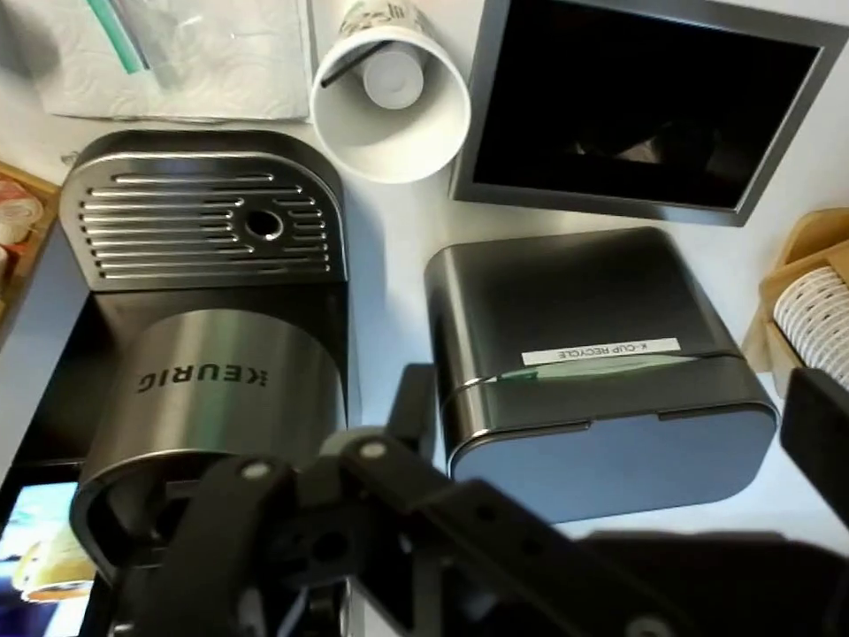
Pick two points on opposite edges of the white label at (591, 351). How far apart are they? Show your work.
True size ~ 12.1 cm
Edges: (523, 359), (679, 343)
Size in the image = sqrt((679 - 523)**2 + (359 - 343)**2) = 157 px
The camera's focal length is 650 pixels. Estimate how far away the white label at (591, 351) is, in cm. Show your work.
Depth = focal length * true size / size in the image = 650 * 12.1 / 157 = 50.1 cm
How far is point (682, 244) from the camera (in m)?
0.622
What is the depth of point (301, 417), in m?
0.422
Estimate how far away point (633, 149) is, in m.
0.541
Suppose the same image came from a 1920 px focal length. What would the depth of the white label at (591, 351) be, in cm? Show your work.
Depth = focal length * true size / size in the image = 1920 * 12.1 / 157 = 148.0 cm
